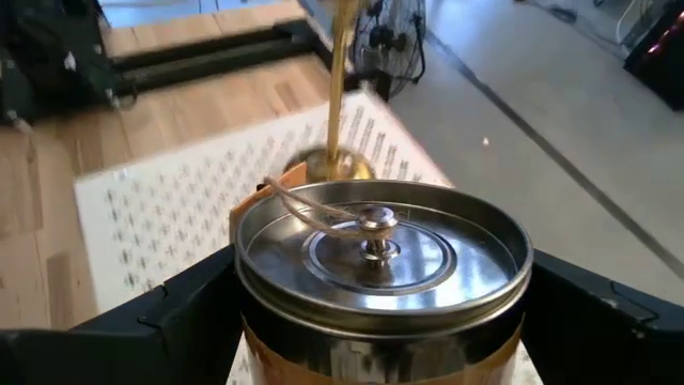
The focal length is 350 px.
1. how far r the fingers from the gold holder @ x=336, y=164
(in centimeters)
12.4 cm
